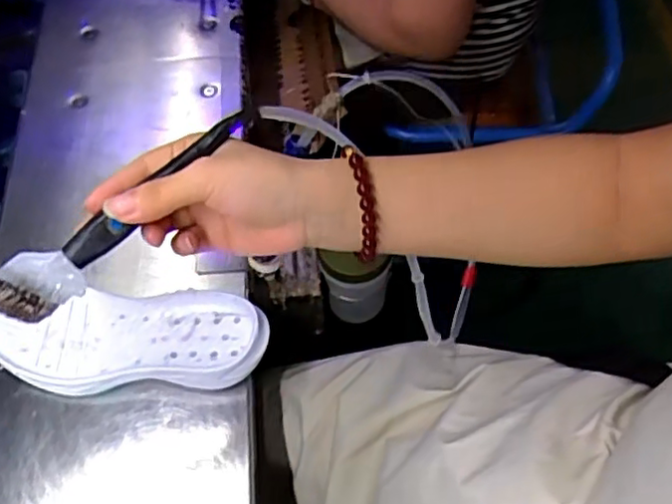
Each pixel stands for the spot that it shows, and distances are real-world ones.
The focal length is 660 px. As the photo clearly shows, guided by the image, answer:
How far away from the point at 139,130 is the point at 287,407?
1.007ft

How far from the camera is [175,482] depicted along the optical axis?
0.512 m

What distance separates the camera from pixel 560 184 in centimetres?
35.9

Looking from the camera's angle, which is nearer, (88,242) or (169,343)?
(88,242)

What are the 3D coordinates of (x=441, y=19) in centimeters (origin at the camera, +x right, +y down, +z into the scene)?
(10.7, -23.7, 67.9)

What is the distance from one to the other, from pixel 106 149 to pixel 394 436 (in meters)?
0.385

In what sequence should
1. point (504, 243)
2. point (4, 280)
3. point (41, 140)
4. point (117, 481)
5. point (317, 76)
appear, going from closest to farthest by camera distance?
1. point (4, 280)
2. point (504, 243)
3. point (117, 481)
4. point (41, 140)
5. point (317, 76)

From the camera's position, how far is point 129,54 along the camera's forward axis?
705mm

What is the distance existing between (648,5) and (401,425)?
151.3 cm

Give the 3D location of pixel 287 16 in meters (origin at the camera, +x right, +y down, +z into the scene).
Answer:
(-0.067, -0.324, 0.911)

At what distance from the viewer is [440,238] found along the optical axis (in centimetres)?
37.5

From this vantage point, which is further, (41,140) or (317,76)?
(317,76)

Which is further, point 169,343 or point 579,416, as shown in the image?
point 169,343

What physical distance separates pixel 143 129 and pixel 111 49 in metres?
0.123

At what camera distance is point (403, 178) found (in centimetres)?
36.2

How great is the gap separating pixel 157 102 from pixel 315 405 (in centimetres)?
34.5

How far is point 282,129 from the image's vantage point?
842 mm

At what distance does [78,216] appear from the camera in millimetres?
616

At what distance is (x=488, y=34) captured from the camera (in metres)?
0.793

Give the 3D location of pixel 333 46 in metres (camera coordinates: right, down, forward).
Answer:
(-0.004, -0.252, 0.814)

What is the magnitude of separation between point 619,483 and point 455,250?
0.479 ft

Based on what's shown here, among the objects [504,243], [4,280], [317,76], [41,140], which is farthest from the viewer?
[317,76]

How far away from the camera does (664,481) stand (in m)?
0.254
